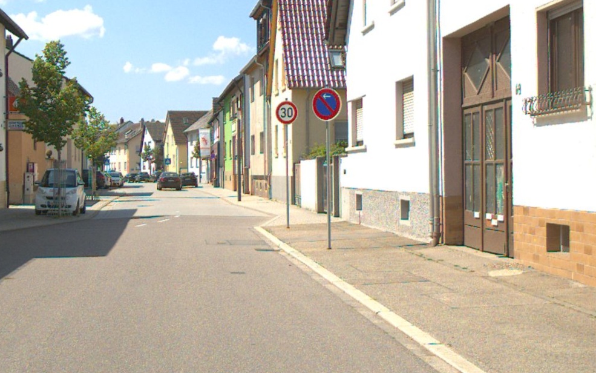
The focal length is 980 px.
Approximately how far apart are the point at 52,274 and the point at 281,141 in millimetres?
31485

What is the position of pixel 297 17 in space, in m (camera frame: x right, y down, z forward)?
(-0.03, -7.25, 44.11)

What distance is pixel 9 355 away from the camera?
7.99m

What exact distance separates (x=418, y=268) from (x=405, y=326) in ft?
17.1

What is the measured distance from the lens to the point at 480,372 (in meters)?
7.52

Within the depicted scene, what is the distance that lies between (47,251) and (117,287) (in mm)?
6588

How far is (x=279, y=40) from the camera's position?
4574cm

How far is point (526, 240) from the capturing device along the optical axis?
562 inches

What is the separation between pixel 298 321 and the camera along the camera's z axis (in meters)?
10.2

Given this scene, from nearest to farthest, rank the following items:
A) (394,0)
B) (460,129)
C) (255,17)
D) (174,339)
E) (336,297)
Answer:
(174,339), (336,297), (460,129), (394,0), (255,17)

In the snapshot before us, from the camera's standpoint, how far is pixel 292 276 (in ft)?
48.2

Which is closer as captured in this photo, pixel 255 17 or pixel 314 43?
pixel 314 43

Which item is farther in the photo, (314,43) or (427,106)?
(314,43)

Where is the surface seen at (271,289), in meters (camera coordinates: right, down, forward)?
(-0.35, 1.29, 12.92)

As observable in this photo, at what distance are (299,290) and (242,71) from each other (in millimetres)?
44936

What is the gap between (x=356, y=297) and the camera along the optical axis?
12.2 meters

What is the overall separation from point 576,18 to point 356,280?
4.40 m

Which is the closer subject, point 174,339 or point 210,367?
point 210,367

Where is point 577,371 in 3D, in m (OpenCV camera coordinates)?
(2.09, 1.32, 7.55)

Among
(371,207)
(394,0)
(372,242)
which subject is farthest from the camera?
(371,207)

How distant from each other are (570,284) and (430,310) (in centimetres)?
244

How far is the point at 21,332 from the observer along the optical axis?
9.12 meters

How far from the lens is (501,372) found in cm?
764
